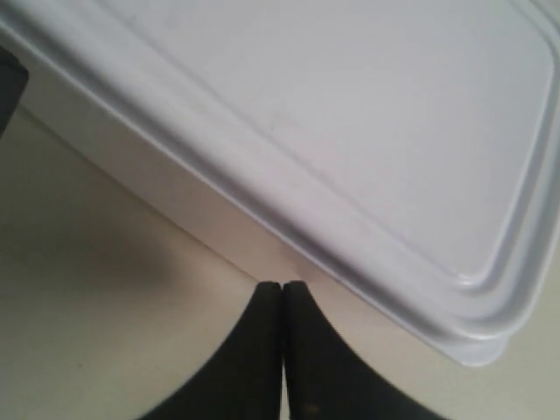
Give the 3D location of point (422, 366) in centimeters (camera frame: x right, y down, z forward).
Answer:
(5.8, 7.0, 17.5)

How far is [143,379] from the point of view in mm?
133

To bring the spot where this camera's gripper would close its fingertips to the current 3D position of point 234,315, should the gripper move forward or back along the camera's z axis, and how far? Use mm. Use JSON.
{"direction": "forward", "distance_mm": 31}

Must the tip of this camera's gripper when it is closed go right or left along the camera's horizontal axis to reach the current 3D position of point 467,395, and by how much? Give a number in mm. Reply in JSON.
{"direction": "right", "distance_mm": 76}

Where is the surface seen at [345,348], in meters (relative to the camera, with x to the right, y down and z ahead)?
(0.013, 0.030, 0.083)

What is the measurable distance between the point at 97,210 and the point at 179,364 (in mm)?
57

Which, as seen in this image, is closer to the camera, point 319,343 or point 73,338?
point 319,343

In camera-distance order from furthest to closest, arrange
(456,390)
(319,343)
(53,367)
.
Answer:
(456,390) > (53,367) > (319,343)

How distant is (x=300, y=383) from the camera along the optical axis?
7.3 centimetres

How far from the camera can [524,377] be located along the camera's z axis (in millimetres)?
194

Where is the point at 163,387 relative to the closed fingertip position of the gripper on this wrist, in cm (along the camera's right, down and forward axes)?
(-3.7, 2.6, 1.5)

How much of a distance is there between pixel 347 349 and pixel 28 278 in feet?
0.327

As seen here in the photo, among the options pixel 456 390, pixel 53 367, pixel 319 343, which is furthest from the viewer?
pixel 456 390

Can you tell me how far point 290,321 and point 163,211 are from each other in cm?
7.5

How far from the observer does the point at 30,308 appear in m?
0.127

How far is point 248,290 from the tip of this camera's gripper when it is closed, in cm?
3.8

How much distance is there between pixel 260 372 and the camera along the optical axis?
0.241ft

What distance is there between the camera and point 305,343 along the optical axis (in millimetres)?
84

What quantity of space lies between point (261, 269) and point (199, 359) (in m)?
0.035

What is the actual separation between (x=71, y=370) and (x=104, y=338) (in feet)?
0.039

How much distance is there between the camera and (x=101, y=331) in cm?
13.3

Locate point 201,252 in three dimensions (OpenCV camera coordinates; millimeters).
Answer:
(-27, 21, 154)

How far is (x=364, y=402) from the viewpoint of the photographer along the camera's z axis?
64 millimetres

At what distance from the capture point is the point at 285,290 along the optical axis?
10.9 centimetres

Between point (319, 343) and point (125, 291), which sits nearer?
point (319, 343)

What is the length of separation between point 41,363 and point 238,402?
88 mm
